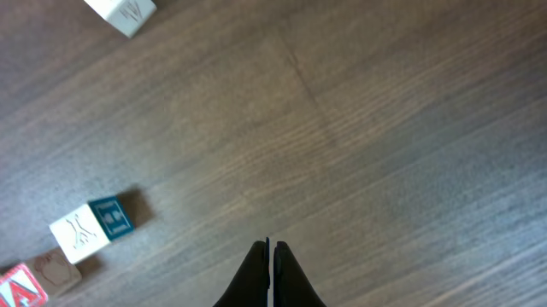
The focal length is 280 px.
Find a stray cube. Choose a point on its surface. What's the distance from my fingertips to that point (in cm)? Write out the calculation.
Where the fingertips would meet: pixel (270, 254), depth ≈ 9.5 cm
Stray cube: pixel (96, 224), depth ≈ 17.2 cm
Ahead = object depth − fingertip depth = 17.2 − 9.5 = 7.7 cm
Right of the fingertips ≈ -10.9 cm
Down from the fingertips ≈ 1.0 cm
Distance = √(ahead² + right² + down²) = √(7.7² + (-10.9)² + 1.0²) = 13.4 cm
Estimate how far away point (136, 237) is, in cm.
20.2
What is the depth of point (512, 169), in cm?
18.9
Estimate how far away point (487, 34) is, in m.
0.19
